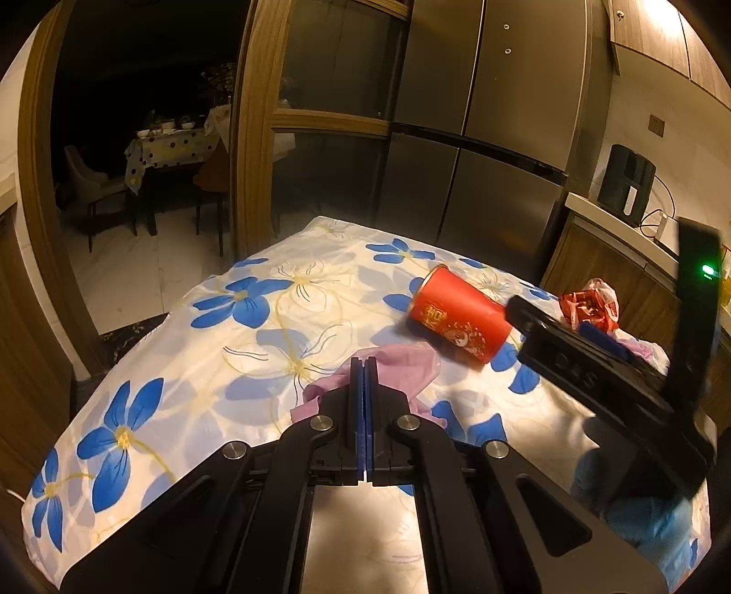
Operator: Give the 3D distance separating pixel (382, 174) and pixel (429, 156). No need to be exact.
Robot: As the crow flies, pixel (382, 174) to pixel (429, 156) is 28 cm.
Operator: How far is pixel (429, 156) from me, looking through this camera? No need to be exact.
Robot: Looking through the camera, pixel (429, 156) is about 91 cm away.
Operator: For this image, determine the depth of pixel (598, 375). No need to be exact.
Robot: Pixel (598, 375) sits 8 cm from the camera.
